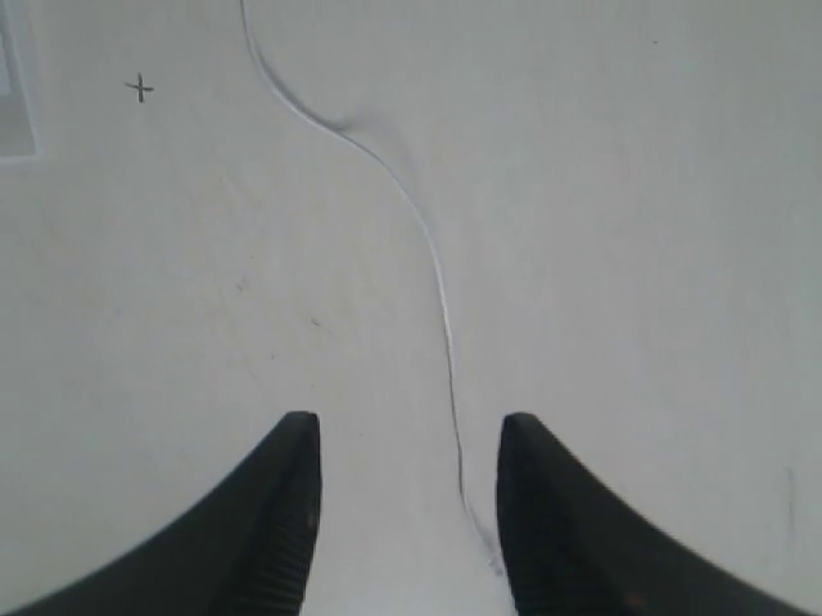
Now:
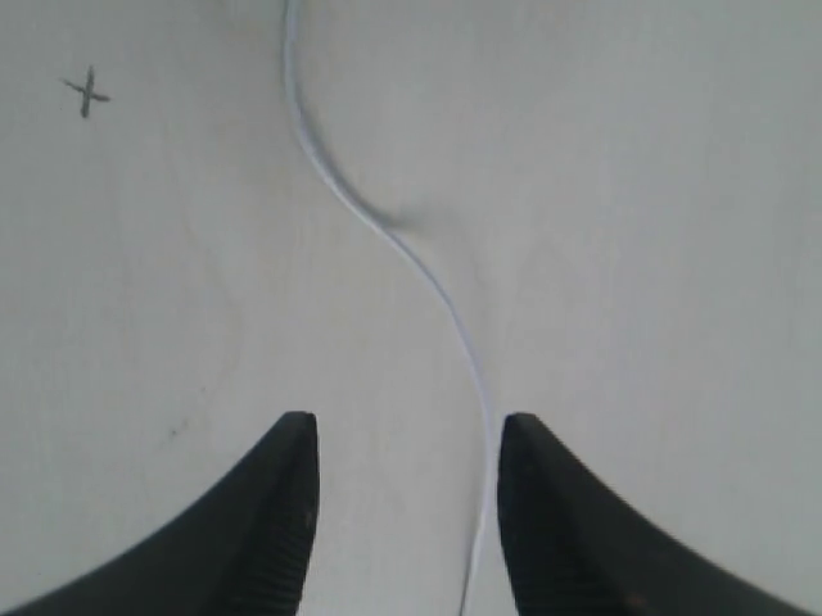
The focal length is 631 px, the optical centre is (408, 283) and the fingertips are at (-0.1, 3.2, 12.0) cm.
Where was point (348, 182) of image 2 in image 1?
[305, 105]
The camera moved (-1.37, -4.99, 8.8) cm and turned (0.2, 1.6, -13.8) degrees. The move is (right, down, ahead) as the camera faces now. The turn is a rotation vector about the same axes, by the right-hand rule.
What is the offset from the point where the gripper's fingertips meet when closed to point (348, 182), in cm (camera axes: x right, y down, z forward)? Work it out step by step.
Match in image 1: (305, 105)
Lens distortion: small
With the camera's turn undone = (305, 105) rotated by (-0.2, -1.6, 13.8) degrees = (333, 85)
Disparity in y = 85 − 182 = -97 px
Pixels from centre = 85 − 283 = -198 px
Depth = (focal length × move down − pixels from centre × move ahead) ÷ disparity = (631 × (-4.99) − (-198) × 8.8) ÷ (-97) = (-3148.69 − (-1742.4)) ÷ (-97) = -1406.29 ÷ (-97) = 14.5 cm
Right of the camera = (x − centre x) × depth ÷ focal length = (348 − 408) × 14.5 ÷ 631 = -1.4 cm
Down from the camera = (y − centre y) × depth ÷ focal length = (182 − 283) × 14.5 ÷ 631 = -2.3 cm
Offset = (right, down, depth) − fingertips = (-1.4, -2.3, 14.5) − (-0.1, 3.2, 12.0) = (-1.3, -5.5, 2.5) cm
If I closed now, would that point be between the fingertips? no
